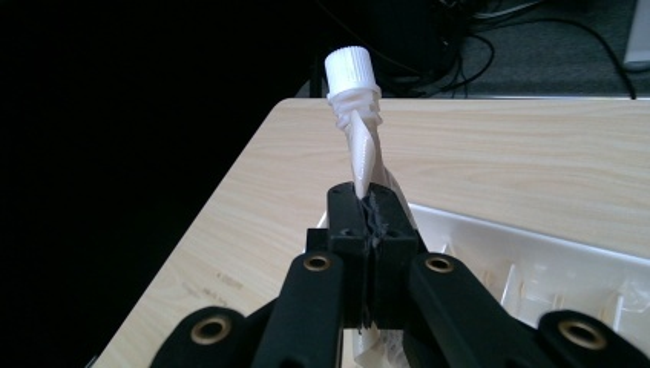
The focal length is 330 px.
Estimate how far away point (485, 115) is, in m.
0.372
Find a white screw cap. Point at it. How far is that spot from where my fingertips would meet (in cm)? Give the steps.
Where the fingertips would meet: at (350, 203), depth ~ 11.2 cm
White screw cap: at (348, 65), depth ~ 9.8 cm
Ahead = object depth - fingertip depth = 9.8 - 11.2 = -1.4 cm
Right of the fingertips ~ -0.2 cm
Down from the fingertips ~ -4.2 cm
Total distance = sqrt(ahead**2 + right**2 + down**2) = sqrt((-1.4)**2 + (-0.2)**2 + (-4.2)**2) = 4.4 cm
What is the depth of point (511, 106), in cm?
36.2
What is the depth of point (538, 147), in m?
0.322
